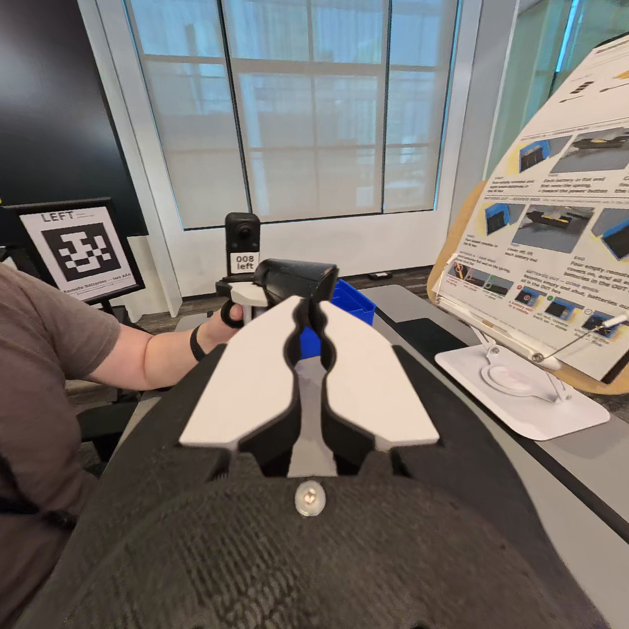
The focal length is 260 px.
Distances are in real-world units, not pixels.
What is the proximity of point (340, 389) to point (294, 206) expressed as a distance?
10.242 feet

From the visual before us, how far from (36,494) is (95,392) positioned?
161.3 cm

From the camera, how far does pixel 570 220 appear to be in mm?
333

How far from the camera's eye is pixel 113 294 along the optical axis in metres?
0.907

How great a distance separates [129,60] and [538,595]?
332.7 cm

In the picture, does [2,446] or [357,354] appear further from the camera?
[2,446]

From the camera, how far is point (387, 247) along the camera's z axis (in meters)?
3.325

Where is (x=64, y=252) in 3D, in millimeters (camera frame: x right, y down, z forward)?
(-741, -184, 783)

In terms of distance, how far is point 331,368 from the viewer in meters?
0.086

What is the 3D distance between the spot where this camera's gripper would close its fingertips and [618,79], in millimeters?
532

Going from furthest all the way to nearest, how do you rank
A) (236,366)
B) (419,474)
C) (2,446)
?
1. (2,446)
2. (236,366)
3. (419,474)

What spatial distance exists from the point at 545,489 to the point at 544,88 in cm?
463.3

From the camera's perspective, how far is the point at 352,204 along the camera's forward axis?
3079 mm

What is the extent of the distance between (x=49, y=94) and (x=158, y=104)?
1618 mm

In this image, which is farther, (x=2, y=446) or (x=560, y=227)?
(x=560, y=227)

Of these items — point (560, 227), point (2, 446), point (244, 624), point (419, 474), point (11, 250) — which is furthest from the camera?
point (11, 250)

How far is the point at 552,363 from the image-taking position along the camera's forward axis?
0.317 metres

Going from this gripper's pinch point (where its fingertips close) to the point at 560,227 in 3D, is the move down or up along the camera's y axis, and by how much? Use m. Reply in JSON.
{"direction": "up", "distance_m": 0.106}

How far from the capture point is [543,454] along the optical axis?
14.09 inches

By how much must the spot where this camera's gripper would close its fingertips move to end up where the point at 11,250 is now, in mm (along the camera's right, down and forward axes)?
(-1480, -305, 1146)

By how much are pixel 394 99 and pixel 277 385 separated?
362.5 centimetres

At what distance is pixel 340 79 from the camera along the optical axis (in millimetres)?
2592

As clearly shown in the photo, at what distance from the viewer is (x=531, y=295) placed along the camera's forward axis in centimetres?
35.8

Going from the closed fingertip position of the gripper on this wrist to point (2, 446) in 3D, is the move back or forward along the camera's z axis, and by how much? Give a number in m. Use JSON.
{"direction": "forward", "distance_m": 0.141}

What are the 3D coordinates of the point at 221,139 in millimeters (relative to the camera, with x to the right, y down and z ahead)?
(-892, -1691, 2543)

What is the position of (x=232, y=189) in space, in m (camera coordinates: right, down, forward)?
(-0.850, -1.291, 2.733)

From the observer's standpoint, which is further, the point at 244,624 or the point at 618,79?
the point at 618,79
